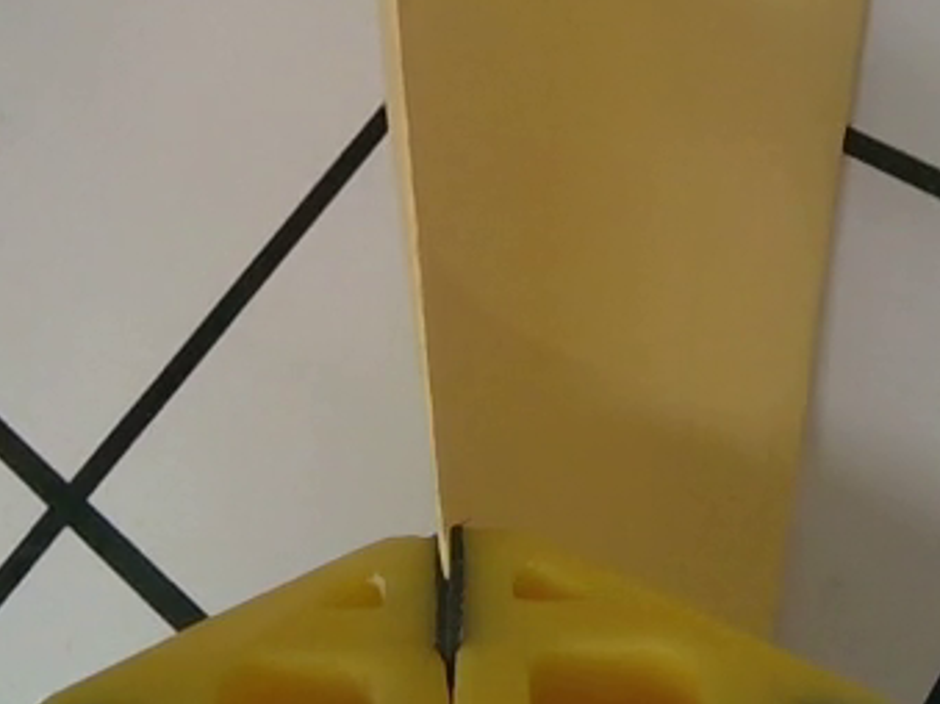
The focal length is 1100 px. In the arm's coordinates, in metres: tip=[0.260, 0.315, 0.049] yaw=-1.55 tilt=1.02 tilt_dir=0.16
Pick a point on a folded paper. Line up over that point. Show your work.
Folded paper: at (625, 128)
Where the gripper would land: (528, 662)
Error right in the picture ≈ 0.018 m
Error up in the picture ≈ 0.066 m
Picture right, in the arm's axes = (cos(yaw), sin(yaw)) = (cos(-1.55), sin(-1.55)) = (0.021, -1.000)
Picture up, in the arm's axes = (-sin(yaw), cos(yaw)) = (1.000, 0.021)
Move = error right · picture right + error up · picture up = 0.018 · (0.021, -1.000) + 0.066 · (1.000, 0.021) = (0.066, -0.017) m
New position = tip + move = (0.260, 0.315) + (0.066, -0.017) = (0.326, 0.298) m
Length of the move = √(0.066² + (-0.017)²) = 0.068 m
Already lined up (within 0.02 m)? 0.068 ≥ 0.02, so no
